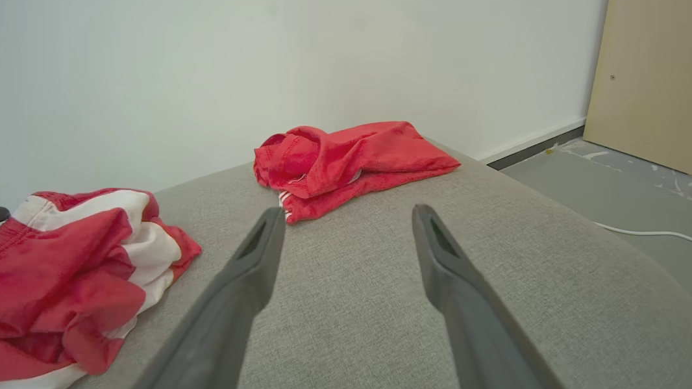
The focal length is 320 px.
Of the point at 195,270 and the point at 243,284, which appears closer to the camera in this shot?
the point at 243,284

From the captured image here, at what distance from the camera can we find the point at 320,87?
2.110ft

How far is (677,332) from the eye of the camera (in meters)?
0.19

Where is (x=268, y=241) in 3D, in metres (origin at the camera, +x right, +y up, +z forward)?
(-0.023, -0.014, 0.096)

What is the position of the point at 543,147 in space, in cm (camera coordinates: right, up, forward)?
(64.1, 15.3, 100.1)

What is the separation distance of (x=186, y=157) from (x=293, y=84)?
0.25m

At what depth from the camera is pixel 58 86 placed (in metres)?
0.50

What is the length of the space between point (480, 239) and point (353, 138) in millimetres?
171

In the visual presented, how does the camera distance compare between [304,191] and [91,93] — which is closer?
[304,191]

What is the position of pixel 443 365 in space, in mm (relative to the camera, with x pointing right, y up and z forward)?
(60, -106, 197)

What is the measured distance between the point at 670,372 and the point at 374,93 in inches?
24.49

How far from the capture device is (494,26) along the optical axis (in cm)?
71.8

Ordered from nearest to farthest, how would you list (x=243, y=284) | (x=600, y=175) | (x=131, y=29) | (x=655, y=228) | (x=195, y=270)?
(x=243, y=284) < (x=195, y=270) < (x=131, y=29) < (x=655, y=228) < (x=600, y=175)

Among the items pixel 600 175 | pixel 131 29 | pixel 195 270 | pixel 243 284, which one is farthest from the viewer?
pixel 600 175

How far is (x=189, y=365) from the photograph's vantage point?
6.3cm

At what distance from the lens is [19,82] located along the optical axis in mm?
481

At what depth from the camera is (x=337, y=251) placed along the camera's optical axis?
280mm

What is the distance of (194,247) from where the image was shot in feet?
0.98

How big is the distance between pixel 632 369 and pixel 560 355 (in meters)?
0.04

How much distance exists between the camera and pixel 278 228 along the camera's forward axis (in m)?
0.10

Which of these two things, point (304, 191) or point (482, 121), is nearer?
point (304, 191)

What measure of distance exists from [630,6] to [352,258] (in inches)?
42.52

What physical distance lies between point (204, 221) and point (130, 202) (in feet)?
0.36
